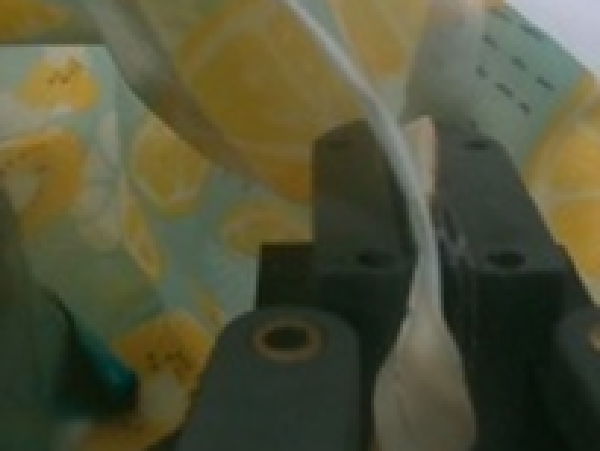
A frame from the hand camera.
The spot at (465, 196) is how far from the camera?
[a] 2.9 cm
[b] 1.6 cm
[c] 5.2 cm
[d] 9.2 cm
[d] 9.2 cm
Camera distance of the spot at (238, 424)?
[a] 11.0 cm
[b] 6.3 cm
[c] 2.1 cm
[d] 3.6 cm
[b] 6.3 cm
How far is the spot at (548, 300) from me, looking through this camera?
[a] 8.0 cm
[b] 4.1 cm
[a] 8.0 cm
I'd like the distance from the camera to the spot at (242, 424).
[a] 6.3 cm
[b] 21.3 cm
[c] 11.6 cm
[a] 6.3 cm
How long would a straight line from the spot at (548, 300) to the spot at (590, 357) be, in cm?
1.2 cm.
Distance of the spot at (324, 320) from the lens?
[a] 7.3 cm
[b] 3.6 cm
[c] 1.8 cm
[a] 7.3 cm
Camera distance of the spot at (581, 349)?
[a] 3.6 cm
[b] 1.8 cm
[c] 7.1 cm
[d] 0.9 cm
[c] 7.1 cm
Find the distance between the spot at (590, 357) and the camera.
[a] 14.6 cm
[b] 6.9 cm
[b] 6.9 cm
